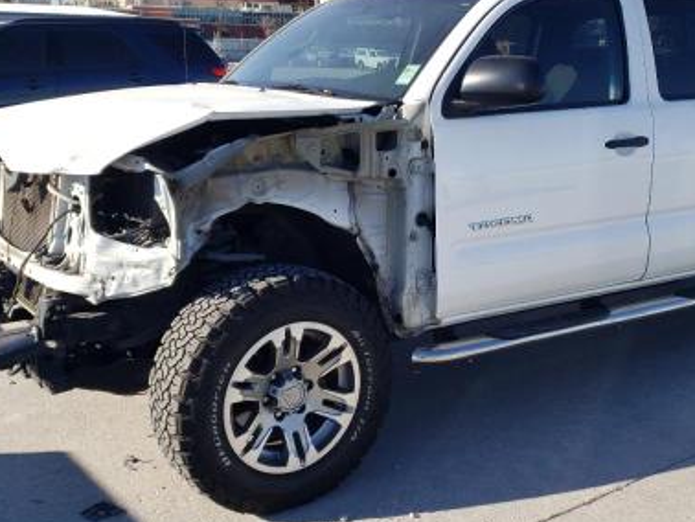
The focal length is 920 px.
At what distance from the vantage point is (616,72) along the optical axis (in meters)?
4.02

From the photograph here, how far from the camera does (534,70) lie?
11.1 ft

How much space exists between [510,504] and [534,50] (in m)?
1.91

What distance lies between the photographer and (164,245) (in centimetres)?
323

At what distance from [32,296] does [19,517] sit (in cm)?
83

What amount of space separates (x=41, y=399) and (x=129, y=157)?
1.67m

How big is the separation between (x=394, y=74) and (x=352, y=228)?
71 centimetres

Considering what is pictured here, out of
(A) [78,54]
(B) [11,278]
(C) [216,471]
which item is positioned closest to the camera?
(C) [216,471]

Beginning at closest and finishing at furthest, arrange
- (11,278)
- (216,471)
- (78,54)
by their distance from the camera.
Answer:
1. (216,471)
2. (11,278)
3. (78,54)

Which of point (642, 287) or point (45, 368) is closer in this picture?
point (45, 368)

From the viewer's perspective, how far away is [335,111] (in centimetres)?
323

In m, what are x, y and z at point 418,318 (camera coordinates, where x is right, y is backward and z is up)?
(0.28, -3.64, -0.23)

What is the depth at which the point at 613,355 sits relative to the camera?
496 cm

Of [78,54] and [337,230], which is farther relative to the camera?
[78,54]

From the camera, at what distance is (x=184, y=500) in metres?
3.46

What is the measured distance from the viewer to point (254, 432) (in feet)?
10.8

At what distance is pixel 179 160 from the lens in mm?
3187

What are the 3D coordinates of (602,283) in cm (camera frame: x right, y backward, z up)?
(115, -409, -10)

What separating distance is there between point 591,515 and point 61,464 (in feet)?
6.73

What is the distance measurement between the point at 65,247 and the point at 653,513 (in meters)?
2.36

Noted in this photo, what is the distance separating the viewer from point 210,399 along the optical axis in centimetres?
315

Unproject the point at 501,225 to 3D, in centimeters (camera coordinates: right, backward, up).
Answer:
(62, -366, 14)

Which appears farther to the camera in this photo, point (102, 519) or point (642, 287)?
point (642, 287)
